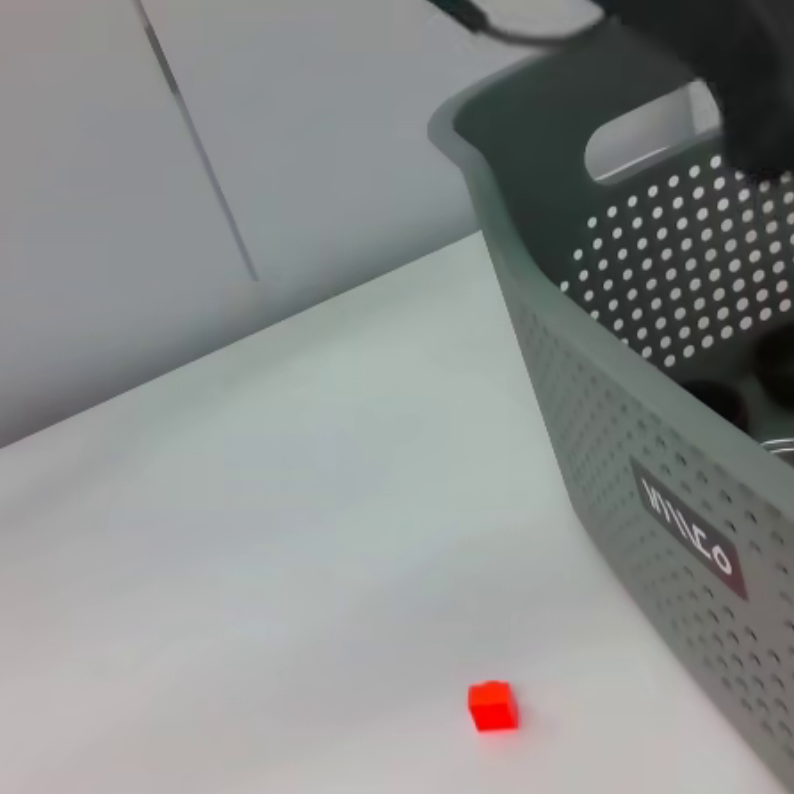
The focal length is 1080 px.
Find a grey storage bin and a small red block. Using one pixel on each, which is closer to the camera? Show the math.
Grey storage bin: at (769, 584), depth ≈ 27.7 cm
Small red block: at (492, 704), depth ≈ 40.2 cm
Compare the depths: 27.7 < 40.2
Closer: grey storage bin
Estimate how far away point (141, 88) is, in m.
0.691
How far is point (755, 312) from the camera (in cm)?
49.9
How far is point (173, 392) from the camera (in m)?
0.721
